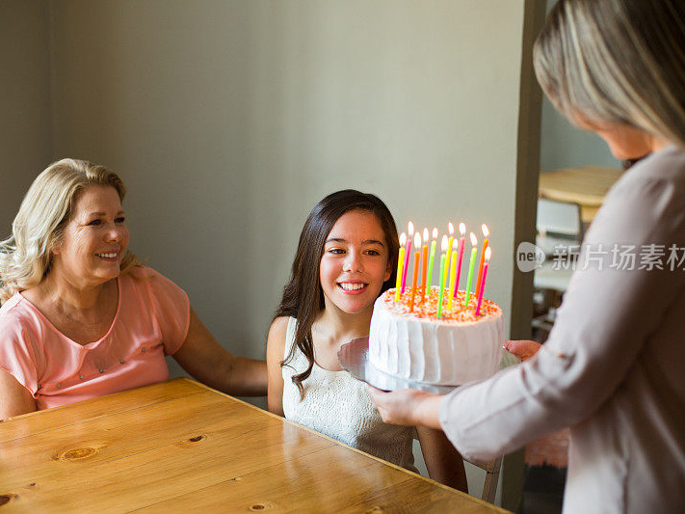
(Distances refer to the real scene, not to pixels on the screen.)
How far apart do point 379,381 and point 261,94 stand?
5.53 ft

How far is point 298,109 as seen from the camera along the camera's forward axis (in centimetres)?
276

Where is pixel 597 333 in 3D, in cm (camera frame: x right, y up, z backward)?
(32, -9, -90)

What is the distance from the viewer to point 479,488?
8.00 feet

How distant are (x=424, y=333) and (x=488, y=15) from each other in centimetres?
126

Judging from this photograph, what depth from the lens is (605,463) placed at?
3.19 feet

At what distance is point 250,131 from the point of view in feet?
9.49

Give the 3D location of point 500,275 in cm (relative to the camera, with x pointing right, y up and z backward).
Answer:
(50, -6, -233)

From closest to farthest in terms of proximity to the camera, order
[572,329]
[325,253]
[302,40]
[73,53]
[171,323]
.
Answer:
1. [572,329]
2. [325,253]
3. [171,323]
4. [302,40]
5. [73,53]

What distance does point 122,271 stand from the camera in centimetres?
225

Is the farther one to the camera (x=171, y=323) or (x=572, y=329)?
(x=171, y=323)

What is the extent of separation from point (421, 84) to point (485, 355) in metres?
1.26

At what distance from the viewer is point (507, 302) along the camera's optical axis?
234 cm

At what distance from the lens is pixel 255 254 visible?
296 centimetres

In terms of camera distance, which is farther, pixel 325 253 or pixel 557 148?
pixel 557 148

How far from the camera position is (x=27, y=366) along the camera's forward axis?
6.45 ft

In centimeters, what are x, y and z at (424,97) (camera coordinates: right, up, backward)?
(27, 53, -242)

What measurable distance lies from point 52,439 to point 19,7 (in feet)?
7.33

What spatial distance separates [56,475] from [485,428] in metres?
0.92

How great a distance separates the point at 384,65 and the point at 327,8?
13.0 inches

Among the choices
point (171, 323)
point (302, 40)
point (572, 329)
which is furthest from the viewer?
point (302, 40)

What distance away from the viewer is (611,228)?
2.96 feet

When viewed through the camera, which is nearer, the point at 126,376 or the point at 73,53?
the point at 126,376
